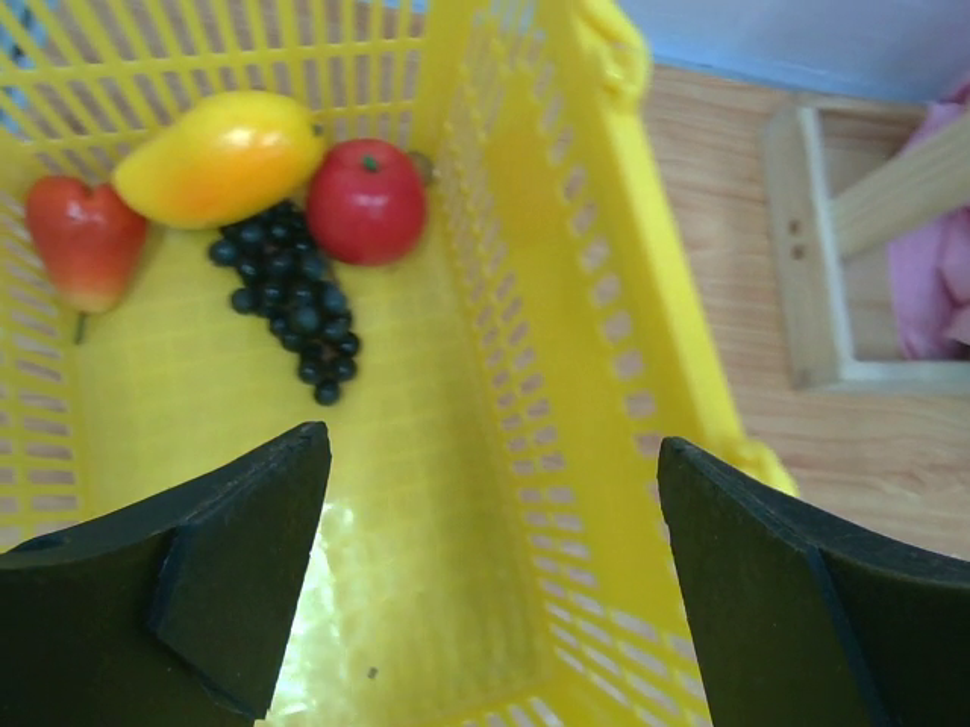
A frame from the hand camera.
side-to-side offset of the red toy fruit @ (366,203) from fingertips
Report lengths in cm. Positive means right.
-8.2
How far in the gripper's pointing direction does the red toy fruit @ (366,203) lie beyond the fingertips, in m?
0.223
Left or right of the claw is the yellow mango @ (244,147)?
left
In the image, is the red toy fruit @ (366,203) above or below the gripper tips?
Above.
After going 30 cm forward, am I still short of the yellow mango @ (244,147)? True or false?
False.
